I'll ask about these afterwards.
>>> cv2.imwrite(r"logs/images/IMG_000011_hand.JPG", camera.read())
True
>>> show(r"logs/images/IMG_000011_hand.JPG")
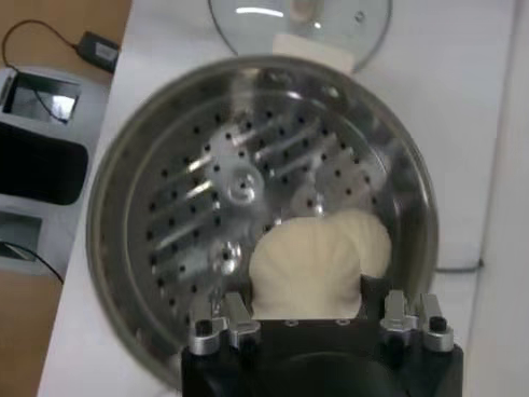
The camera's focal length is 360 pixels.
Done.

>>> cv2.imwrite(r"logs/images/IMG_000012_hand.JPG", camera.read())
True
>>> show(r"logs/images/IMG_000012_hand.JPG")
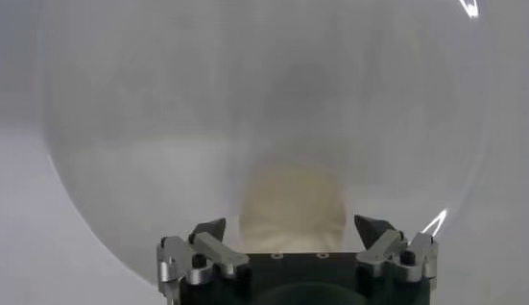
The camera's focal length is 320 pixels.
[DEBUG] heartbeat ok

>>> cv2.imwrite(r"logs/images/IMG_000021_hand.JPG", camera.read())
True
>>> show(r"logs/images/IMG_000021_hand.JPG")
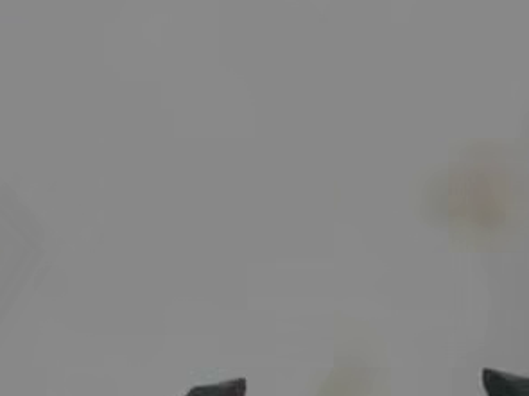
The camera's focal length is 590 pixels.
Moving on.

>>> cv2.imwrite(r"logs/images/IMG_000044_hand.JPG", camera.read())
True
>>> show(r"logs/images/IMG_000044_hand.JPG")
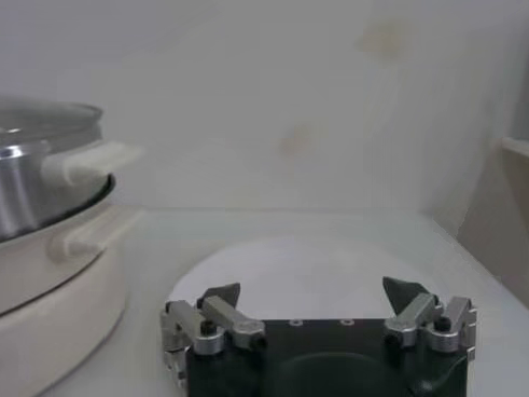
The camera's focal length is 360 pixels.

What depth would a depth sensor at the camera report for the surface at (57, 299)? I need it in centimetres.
30.5 centimetres or so.
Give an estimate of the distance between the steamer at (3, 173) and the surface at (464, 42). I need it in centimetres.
Approximately 69.9 centimetres.
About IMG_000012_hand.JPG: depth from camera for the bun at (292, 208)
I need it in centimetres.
24.2 centimetres or so.
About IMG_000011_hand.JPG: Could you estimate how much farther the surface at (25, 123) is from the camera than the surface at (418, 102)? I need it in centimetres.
Close to 45.7 centimetres.
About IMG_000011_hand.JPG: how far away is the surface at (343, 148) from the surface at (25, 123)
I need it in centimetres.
My estimate is 95.2 centimetres.
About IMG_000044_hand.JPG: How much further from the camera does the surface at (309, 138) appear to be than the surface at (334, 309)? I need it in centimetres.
25.7 centimetres more distance.
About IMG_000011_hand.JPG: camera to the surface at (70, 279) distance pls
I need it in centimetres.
50.5 centimetres, roughly.
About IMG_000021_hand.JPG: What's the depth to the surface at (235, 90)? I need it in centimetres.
61.9 centimetres, roughly.
